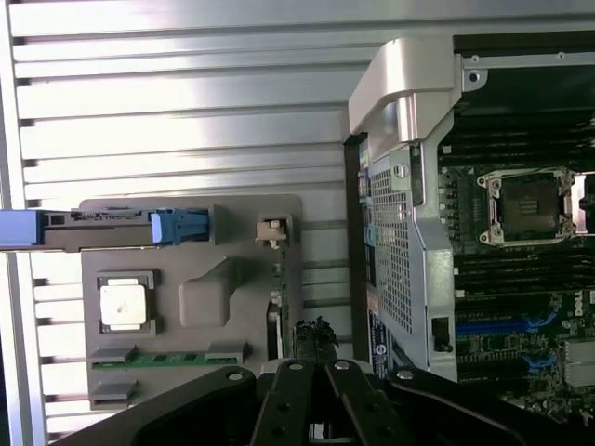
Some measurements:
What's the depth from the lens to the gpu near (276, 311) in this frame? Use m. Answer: About 0.300 metres
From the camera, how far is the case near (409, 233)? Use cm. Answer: About 22.8 centimetres
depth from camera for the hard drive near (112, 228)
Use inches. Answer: About 8.4 inches
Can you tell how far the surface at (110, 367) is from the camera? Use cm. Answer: About 33.7 centimetres
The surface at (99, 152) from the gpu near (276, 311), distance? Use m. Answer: About 0.240 metres
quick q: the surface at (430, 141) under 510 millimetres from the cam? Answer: Yes
